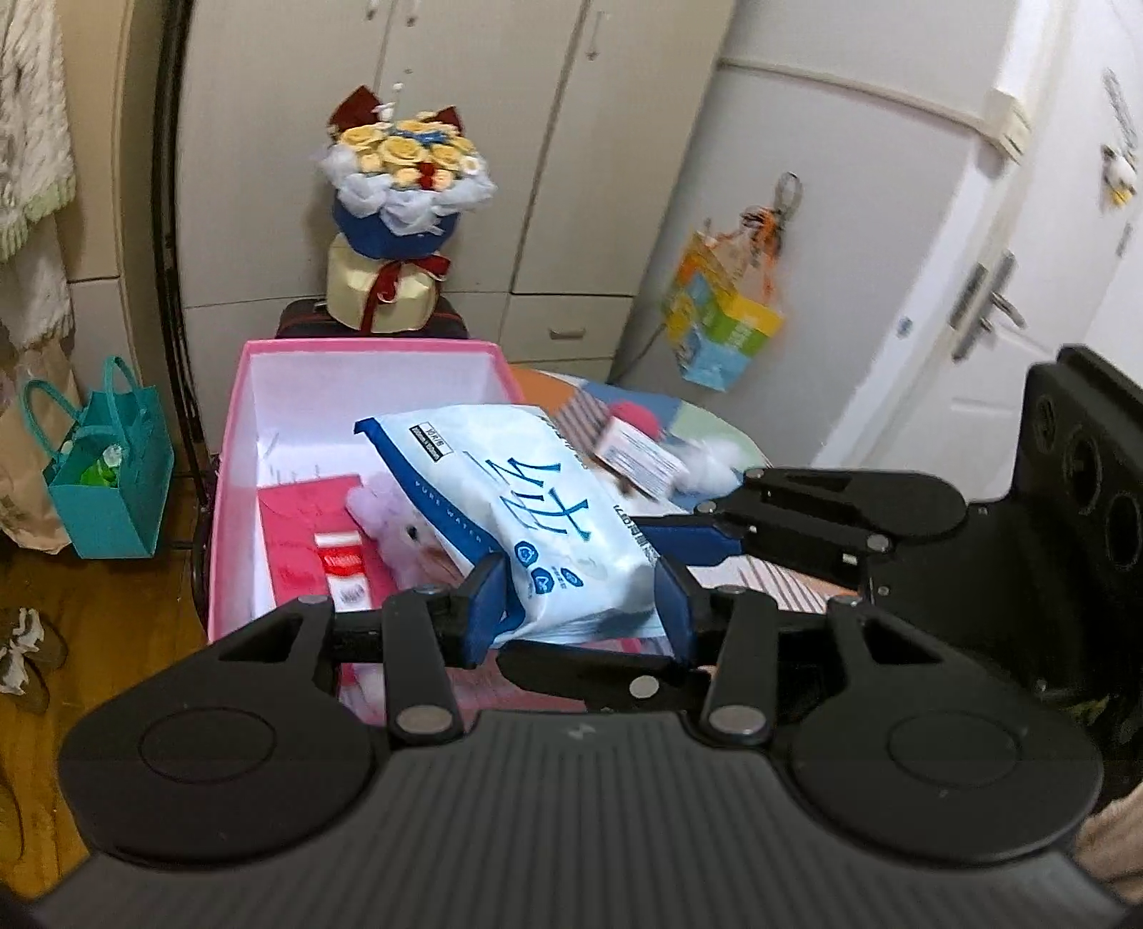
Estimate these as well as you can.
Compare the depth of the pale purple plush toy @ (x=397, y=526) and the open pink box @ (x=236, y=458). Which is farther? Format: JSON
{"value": "pale purple plush toy"}
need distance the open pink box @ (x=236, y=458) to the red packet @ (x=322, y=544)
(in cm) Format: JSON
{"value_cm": 9.0}
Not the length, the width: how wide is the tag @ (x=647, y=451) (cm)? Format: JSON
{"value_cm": 4.6}
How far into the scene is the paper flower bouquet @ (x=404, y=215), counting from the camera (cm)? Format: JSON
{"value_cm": 65.1}
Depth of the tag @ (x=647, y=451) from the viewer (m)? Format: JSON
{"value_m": 0.502}
